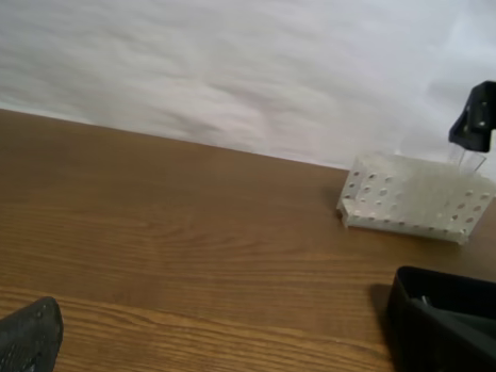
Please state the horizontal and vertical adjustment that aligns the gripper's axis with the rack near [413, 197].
The gripper should go 227 mm to the right and 138 mm down.

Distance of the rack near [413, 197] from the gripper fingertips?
Around 442 mm, I'd say.

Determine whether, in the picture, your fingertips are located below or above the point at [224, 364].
In the picture, the fingertips are above the point at [224, 364].

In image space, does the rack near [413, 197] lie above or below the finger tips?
The rack near [413, 197] appears above the finger tips in the image.

